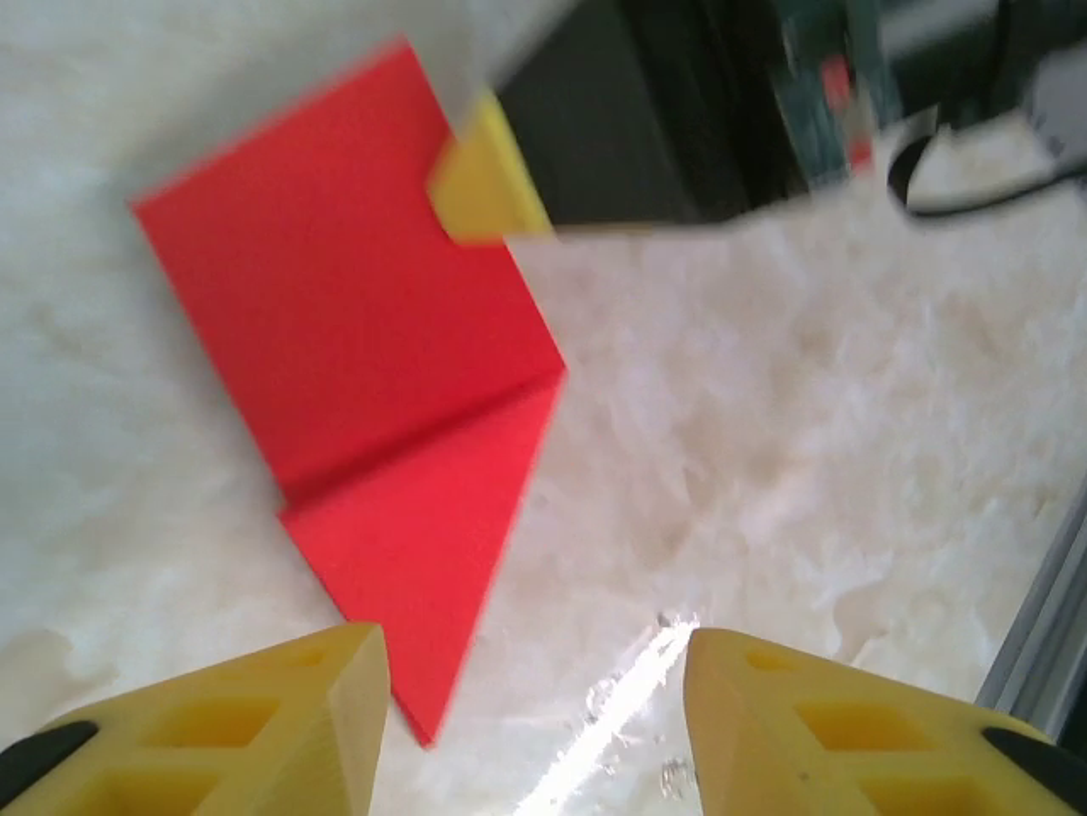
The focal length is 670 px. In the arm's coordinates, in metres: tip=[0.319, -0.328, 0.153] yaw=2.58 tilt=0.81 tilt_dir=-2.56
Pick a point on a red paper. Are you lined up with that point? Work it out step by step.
Red paper: pixel (382, 352)
Going straight down, the gripper lands at: (362, 621)
Error right in the picture ≈ -0.011 m (as if seen from straight overhead; perspective puts the point's pixel right of the landing spot)
Error up in the picture ≈ 0.071 m
Picture right, in the arm's axes = (cos(yaw), sin(yaw)) = (cos(2.58), sin(2.58)) = (-0.846, 0.533)
Picture up, in the arm's axes = (-sin(yaw), cos(yaw)) = (-0.533, -0.846)
Move = error right · picture right + error up · picture up = -0.011 · (-0.846, 0.533) + 0.071 · (-0.533, -0.846) = (-0.029, -0.066) m
Goal = tip + move = (0.319, -0.328) + (-0.029, -0.066) = (0.290, -0.394) m
Length of the move = √((-0.029)² + (-0.066)²) = 0.072 m
Lined up (within 0.02 m)? 0.072 ≥ 0.02, so no
